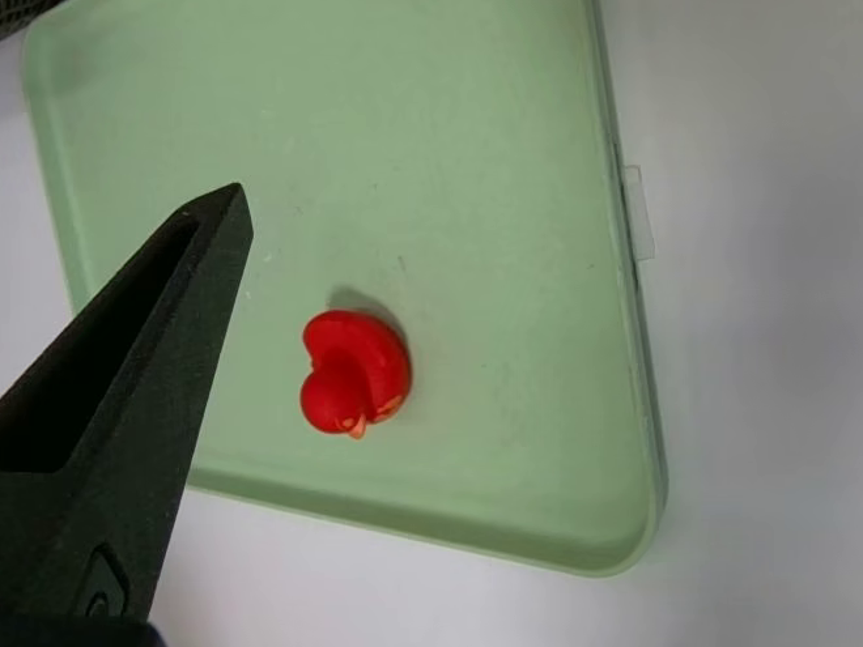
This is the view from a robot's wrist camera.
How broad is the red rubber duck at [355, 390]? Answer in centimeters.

Approximately 3.9 cm.

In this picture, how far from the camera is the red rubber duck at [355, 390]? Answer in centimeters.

Estimated at 32.9 cm.

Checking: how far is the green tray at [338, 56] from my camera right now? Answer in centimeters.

It's about 34.3 cm away.

